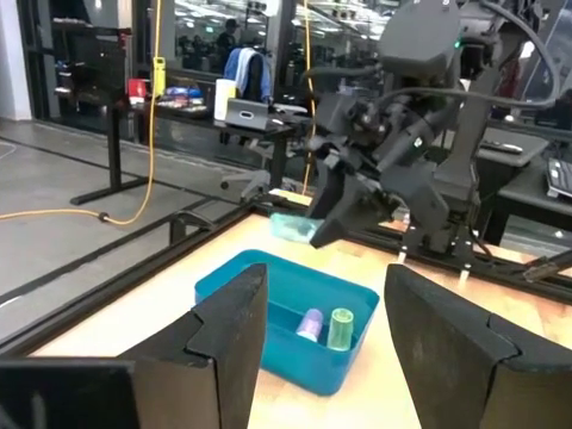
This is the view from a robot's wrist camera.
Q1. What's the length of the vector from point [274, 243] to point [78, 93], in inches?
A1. approximately 93.8 inches

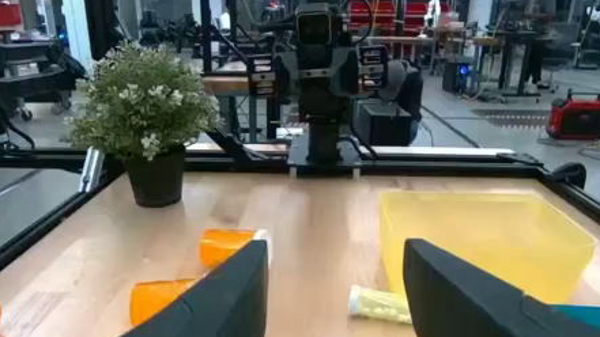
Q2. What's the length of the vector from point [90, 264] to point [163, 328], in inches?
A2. approximately 17.8 inches

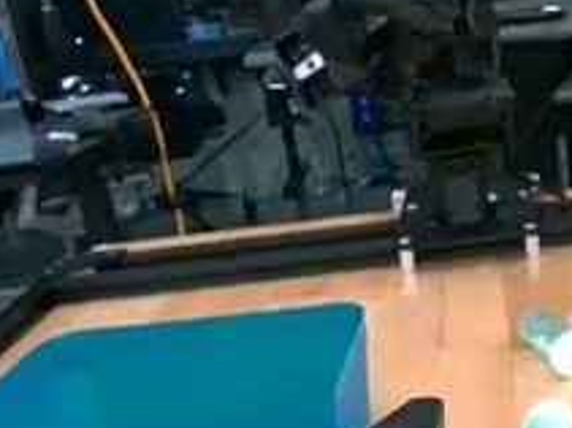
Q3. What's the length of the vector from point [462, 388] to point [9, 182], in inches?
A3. approximately 79.2 inches

